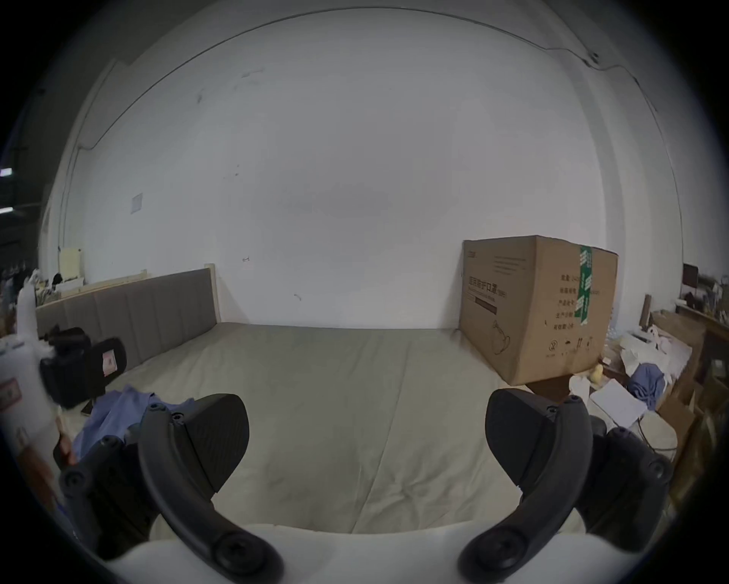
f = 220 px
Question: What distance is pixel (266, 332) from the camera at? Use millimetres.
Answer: about 1089 mm

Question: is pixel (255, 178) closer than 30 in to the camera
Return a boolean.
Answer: false

